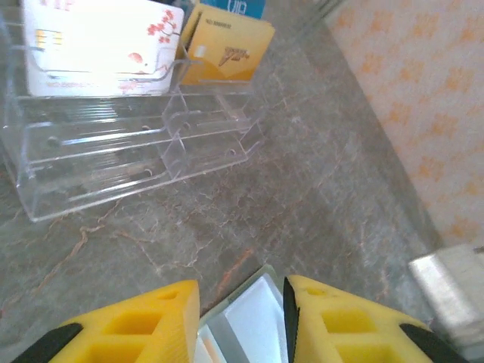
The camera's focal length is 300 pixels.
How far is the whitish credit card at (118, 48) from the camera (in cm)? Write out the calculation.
Actual span ≈ 8.0 cm
Opposite edges: (25, 48), (176, 48)
Apparent span = 176 - 25 = 151 px
Depth = focal length * actual span / apparent span = 300 * 8.0 / 151 = 15.9 cm
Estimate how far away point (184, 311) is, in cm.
7.3
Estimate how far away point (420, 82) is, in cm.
65.2
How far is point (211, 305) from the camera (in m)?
0.215
